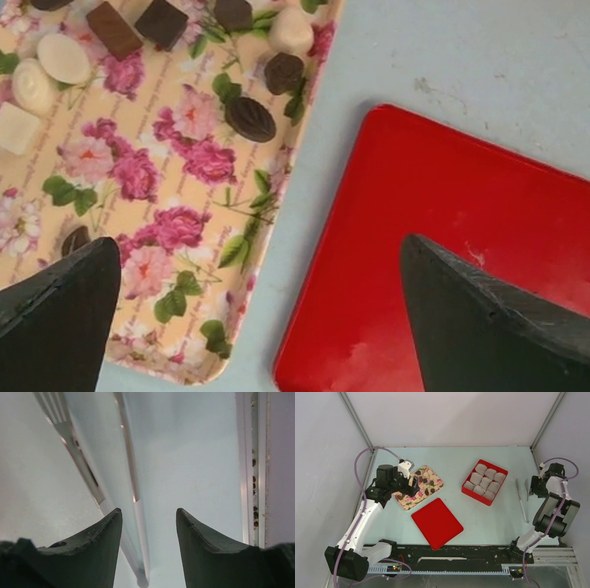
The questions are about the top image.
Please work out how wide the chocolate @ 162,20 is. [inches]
1.1

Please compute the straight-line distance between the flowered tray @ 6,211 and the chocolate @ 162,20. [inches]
6.3

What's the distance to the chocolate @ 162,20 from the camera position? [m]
0.342

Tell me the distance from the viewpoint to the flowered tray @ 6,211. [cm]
34.2

